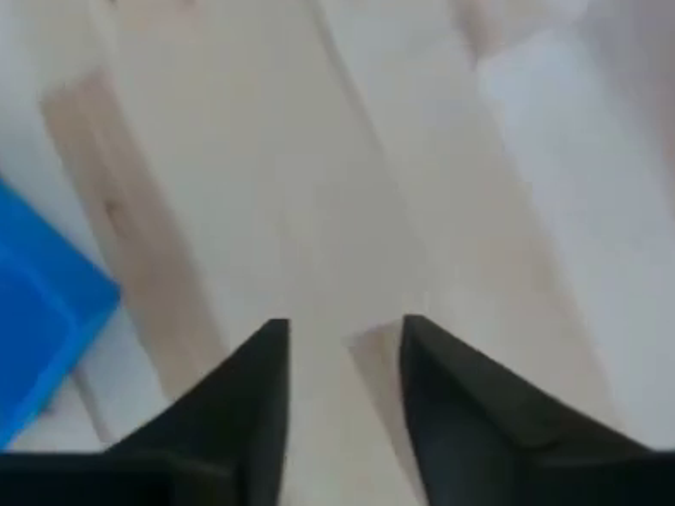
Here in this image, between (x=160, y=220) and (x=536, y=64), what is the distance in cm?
16.7

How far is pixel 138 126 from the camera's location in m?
0.242

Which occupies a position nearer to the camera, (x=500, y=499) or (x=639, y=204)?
(x=500, y=499)

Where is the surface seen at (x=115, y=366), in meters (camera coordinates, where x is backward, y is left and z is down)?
(-0.262, 0.108, 0.055)

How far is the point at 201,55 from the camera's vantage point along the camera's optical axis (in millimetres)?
232

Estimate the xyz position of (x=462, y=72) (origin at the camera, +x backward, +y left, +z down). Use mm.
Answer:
(-214, -47, -68)

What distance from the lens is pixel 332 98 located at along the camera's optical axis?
225 millimetres

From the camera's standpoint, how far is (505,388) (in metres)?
0.077

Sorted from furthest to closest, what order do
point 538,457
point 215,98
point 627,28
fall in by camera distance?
point 215,98, point 627,28, point 538,457

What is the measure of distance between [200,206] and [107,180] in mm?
48

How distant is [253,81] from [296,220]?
0.061 meters

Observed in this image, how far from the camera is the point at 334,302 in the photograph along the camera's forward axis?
0.236 meters

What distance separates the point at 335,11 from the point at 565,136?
10.0 cm

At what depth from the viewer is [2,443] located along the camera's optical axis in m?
0.224

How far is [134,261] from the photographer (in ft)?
0.827

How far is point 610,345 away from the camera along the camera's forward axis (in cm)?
21.7

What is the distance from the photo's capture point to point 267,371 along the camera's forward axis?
0.256ft

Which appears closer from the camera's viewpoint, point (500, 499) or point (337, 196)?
point (500, 499)

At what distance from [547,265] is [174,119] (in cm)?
16.5

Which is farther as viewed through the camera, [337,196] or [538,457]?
[337,196]

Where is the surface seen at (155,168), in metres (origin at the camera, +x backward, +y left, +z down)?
(-0.244, 0.082, -0.038)

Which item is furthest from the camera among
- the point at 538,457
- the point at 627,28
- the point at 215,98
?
the point at 215,98

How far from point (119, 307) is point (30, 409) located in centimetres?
5.9
